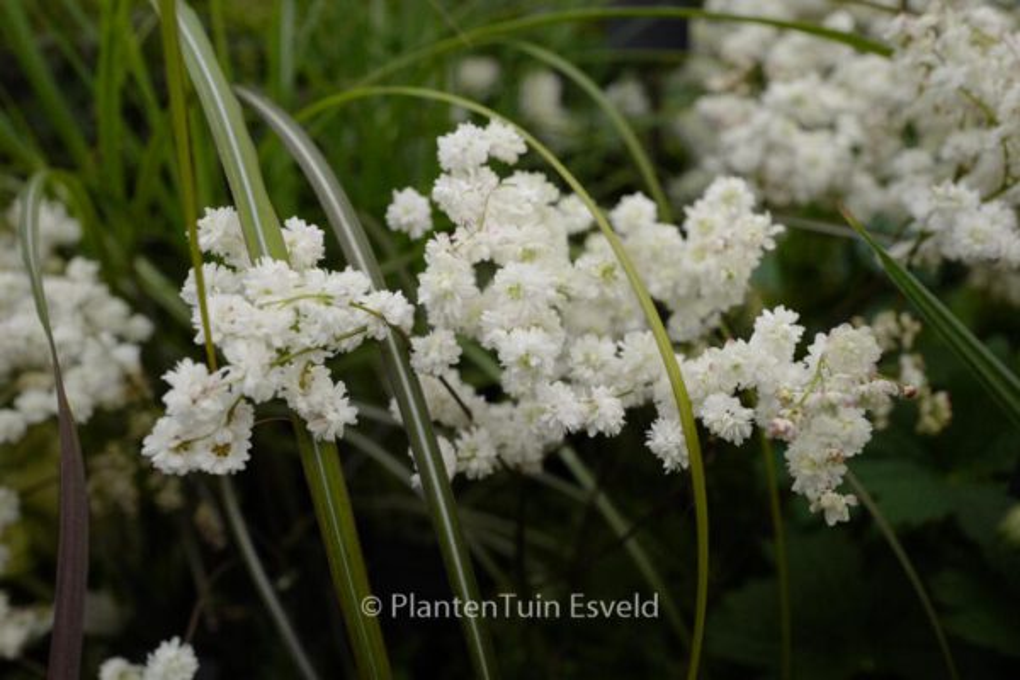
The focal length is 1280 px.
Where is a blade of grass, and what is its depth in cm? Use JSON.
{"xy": [600, 507], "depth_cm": 38.6}
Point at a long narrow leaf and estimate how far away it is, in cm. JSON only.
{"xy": [612, 119], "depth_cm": 38.5}
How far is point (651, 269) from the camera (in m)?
0.33
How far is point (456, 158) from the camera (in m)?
0.30
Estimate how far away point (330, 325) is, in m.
0.27
